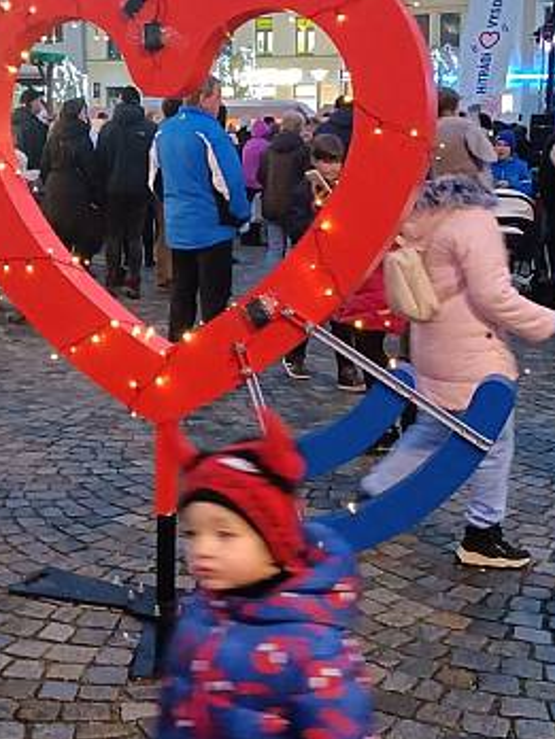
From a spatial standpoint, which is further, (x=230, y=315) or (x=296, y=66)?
(x=296, y=66)

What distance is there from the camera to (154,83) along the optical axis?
400cm

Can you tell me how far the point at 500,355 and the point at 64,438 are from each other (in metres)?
2.90

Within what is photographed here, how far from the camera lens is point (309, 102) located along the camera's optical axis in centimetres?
4094

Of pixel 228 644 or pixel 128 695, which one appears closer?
pixel 228 644

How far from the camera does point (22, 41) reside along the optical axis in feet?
14.4

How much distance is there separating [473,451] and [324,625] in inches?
97.1

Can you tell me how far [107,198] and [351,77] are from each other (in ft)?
23.9

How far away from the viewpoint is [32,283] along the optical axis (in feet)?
14.7

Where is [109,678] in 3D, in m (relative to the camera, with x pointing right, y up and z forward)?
(-0.58, -1.05, 3.96)

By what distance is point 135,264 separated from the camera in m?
11.2

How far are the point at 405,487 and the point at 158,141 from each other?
3.74m

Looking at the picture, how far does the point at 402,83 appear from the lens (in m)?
3.83

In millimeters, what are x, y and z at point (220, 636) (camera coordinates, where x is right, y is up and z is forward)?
(-105, -470, 2068)

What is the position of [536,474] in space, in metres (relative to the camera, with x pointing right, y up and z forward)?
(1.34, -0.54, 6.28)

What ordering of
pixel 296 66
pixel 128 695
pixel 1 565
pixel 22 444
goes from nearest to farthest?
pixel 128 695 < pixel 1 565 < pixel 22 444 < pixel 296 66

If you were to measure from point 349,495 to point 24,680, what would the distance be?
7.59 feet

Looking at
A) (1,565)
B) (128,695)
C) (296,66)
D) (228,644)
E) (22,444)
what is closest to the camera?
(228,644)

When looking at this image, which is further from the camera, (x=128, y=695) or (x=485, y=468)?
(x=485, y=468)

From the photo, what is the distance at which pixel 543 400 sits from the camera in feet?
25.6

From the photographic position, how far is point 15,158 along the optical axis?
4861mm

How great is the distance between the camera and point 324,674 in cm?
201

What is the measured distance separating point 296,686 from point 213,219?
18.6 ft
